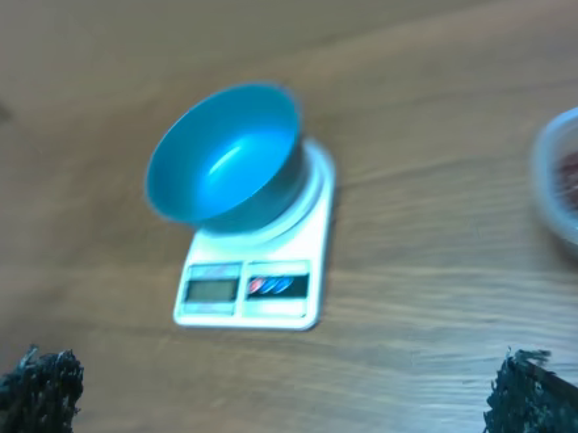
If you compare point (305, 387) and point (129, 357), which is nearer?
point (305, 387)

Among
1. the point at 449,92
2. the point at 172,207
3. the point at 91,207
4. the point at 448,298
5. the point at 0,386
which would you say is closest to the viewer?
the point at 0,386

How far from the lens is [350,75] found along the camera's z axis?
55.9 centimetres

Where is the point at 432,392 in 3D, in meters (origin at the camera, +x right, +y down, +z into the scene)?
(0.107, 0.131, 0.313)

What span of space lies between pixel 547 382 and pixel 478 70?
472 millimetres

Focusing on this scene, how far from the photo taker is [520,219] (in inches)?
14.17

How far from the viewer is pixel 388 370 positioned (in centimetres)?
33.5

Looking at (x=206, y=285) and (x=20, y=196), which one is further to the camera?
(x=20, y=196)

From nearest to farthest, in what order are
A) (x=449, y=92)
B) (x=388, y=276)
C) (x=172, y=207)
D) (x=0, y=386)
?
1. (x=0, y=386)
2. (x=388, y=276)
3. (x=172, y=207)
4. (x=449, y=92)

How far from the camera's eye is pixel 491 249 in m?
0.35

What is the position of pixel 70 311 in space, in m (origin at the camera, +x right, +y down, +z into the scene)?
(-0.268, 0.117, 0.521)

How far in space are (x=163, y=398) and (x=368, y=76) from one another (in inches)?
17.21

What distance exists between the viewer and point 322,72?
58.7 centimetres

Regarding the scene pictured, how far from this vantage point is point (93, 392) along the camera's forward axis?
0.44 m

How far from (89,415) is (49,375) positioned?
41.0 cm

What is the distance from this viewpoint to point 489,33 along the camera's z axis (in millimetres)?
501

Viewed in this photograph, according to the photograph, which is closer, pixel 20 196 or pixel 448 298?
pixel 448 298

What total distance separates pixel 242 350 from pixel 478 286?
0.706 feet

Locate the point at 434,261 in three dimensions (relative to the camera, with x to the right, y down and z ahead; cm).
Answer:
(12.7, 4.0, 37.1)

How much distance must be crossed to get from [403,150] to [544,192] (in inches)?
7.14

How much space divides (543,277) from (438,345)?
97 millimetres

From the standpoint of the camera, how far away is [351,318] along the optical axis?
37.2cm

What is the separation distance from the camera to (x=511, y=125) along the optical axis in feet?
1.37
